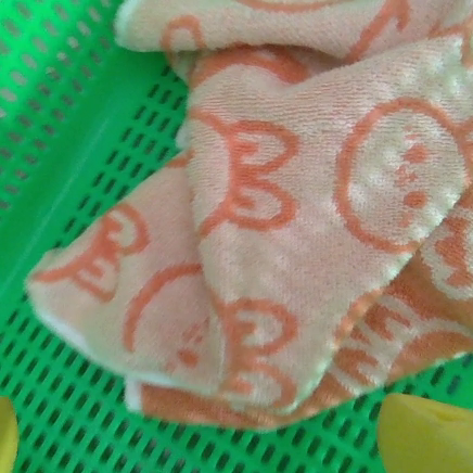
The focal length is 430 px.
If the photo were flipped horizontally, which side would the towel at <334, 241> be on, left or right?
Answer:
left
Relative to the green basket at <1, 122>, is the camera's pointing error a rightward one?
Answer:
yes
